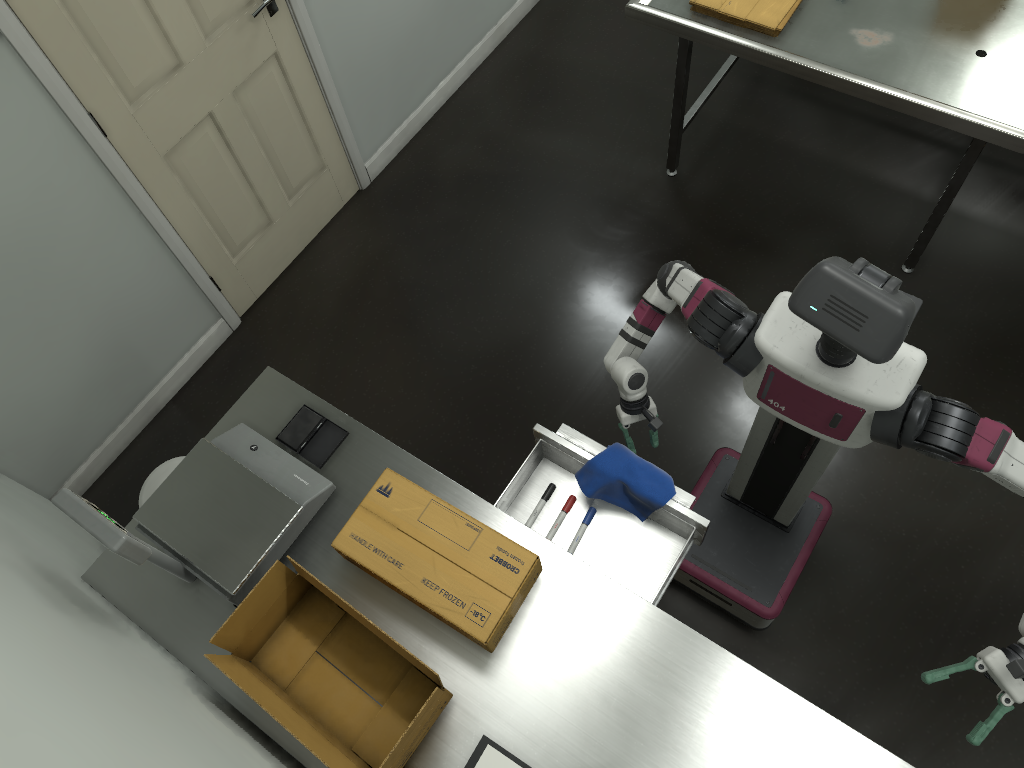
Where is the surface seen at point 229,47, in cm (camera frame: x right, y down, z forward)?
(-92.1, -109.7, 257.6)

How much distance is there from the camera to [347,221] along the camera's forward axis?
3421 mm

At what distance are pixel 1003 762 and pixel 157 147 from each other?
10.245 ft

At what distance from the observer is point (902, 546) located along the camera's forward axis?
8.327ft

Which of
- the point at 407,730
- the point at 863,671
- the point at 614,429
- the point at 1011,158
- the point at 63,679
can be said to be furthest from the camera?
the point at 1011,158

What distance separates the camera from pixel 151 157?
252.1 centimetres

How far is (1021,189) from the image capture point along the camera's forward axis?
3.144 meters

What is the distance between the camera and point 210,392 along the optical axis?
3079 millimetres

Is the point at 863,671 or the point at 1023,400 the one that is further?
the point at 1023,400

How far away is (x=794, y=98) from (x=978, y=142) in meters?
1.204

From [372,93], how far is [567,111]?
0.894m

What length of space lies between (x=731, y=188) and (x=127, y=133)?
226.8 cm

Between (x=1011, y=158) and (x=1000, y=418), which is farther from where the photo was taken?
(x=1011, y=158)

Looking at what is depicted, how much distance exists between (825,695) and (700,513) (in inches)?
25.45

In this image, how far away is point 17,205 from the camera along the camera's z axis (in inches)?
87.54

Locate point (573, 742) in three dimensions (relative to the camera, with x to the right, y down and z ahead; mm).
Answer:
(120, 701, 1545)

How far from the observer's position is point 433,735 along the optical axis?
1577 mm

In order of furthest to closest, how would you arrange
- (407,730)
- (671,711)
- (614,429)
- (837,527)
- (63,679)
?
(614,429) → (837,527) → (671,711) → (407,730) → (63,679)

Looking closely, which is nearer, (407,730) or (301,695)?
(407,730)

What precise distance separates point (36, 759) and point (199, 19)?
2.306 m

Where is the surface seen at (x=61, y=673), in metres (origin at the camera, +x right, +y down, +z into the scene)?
(-0.609, 0.392, 1.069)

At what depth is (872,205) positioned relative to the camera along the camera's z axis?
10.436ft

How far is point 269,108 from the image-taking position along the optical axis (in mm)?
2845
